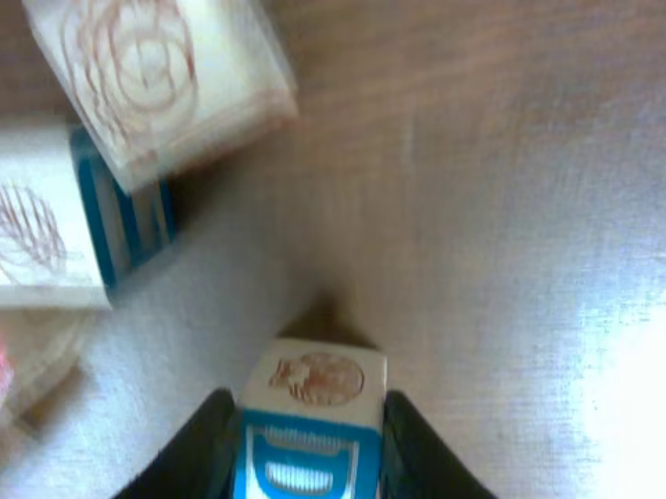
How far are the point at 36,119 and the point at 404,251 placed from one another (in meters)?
0.10

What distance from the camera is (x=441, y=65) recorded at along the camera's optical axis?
0.09 meters

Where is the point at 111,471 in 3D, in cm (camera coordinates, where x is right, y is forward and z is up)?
(-7.2, 14.2, -7.3)

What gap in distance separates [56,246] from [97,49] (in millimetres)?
36

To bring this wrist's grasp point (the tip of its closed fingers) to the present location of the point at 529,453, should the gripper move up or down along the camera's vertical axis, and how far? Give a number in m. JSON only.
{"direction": "down", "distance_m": 0.018}

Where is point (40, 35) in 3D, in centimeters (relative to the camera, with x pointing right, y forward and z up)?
(-4.7, 6.8, 3.4)

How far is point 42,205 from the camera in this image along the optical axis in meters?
0.08

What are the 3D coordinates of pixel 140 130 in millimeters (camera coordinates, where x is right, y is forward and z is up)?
(-32, 72, 20)

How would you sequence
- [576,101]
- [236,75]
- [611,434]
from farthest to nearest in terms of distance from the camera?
1. [611,434]
2. [576,101]
3. [236,75]

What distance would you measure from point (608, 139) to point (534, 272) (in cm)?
3.1

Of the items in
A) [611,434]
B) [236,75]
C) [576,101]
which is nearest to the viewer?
[236,75]

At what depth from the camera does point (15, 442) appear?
143mm

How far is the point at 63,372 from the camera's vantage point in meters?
0.13

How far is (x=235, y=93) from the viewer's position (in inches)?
2.67

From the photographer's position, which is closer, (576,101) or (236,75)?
(236,75)

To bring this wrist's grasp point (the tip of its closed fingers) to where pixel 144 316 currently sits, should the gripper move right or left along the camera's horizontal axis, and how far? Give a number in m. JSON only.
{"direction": "left", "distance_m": 0.045}

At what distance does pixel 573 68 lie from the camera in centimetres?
8.9

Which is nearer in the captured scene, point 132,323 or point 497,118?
point 497,118

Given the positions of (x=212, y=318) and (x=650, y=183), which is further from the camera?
(x=212, y=318)

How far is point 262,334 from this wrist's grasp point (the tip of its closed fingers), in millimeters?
28

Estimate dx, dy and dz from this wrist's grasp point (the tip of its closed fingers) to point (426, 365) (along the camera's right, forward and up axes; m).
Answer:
(0.029, 0.019, 0.006)

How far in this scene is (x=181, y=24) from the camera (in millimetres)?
65

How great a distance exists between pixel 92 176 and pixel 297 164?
0.04 m

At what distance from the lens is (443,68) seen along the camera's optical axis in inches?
3.60

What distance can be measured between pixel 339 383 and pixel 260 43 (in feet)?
0.21

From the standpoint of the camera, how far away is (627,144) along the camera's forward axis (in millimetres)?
92
